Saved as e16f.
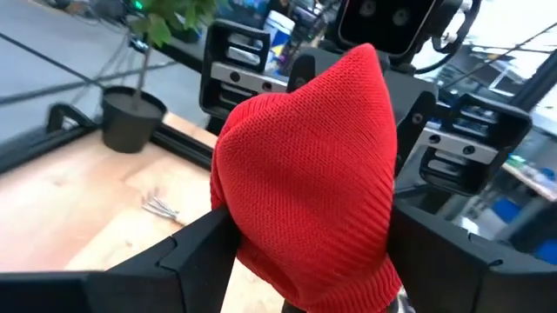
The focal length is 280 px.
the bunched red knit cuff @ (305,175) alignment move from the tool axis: left by 3 mm, then up by 23 mm
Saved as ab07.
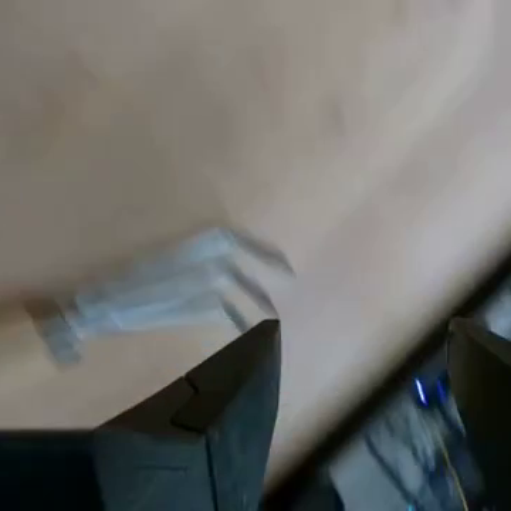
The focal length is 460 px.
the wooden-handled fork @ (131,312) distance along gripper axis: 32 mm
